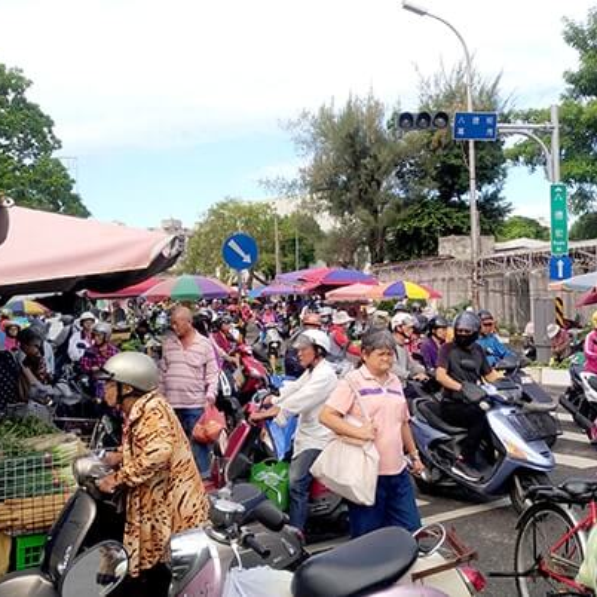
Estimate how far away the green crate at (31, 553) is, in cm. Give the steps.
Edge pixels: (28, 533), (28, 568)
Physical size ≈ 19.7 cm
Apparent size = 568 − 533 = 35 px
Focal length ≈ 800 px
Depth = focal length × physical size ÷ apparent size = 800 × 19.7 ÷ 35 = 450.3 cm
